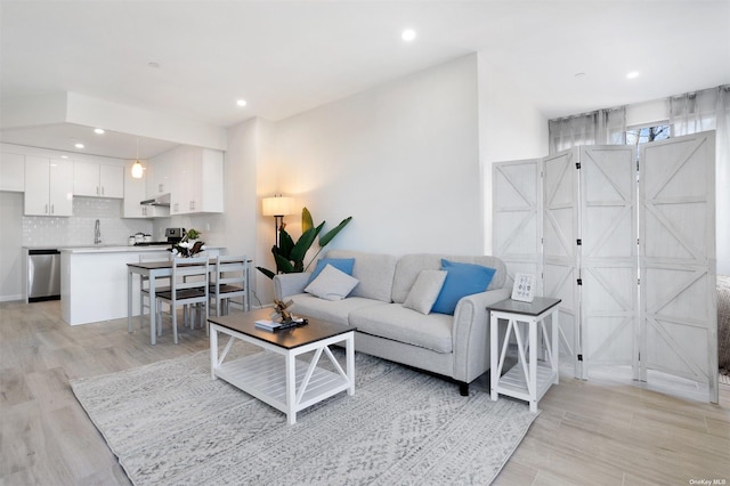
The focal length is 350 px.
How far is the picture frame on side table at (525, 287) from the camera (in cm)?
266.4
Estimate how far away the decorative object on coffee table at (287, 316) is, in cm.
250.7
